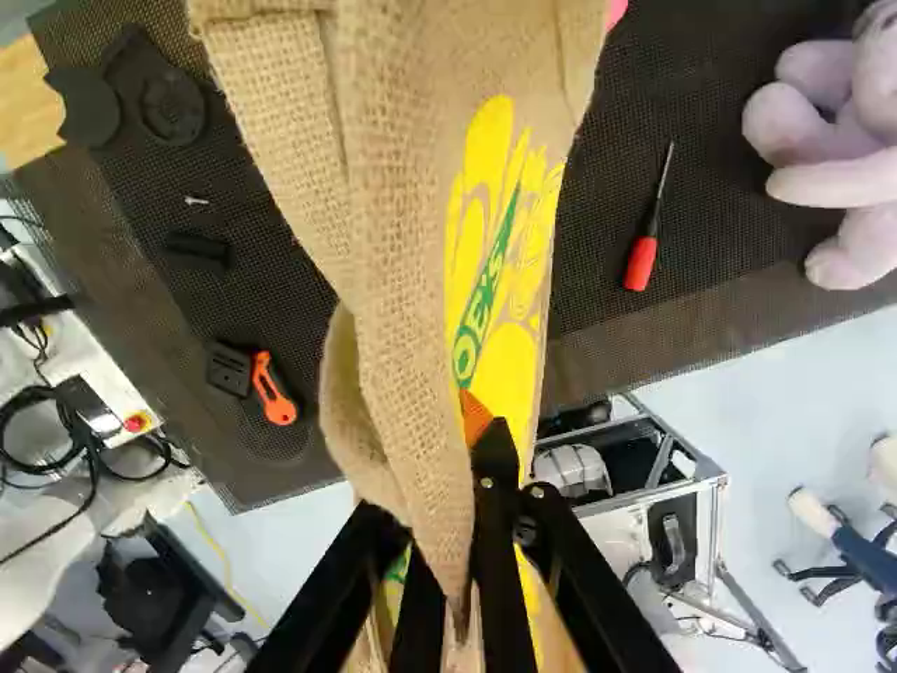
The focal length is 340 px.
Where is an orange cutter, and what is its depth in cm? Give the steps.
Position in the image: (272, 390)
Edges: (252, 357), (286, 425)
Size in the image = sqrt((286 - 252)^2 + (425 - 357)^2) = 76 px
Physical size: about 9.9 cm
Distance = focal length * physical size / size in the image = 340 * 9.9 / 76 = 44.3 cm
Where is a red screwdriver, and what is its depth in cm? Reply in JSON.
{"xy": [645, 253], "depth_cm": 40.0}
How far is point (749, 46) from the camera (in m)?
0.350
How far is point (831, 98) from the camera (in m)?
0.330
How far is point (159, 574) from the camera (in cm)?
131.7
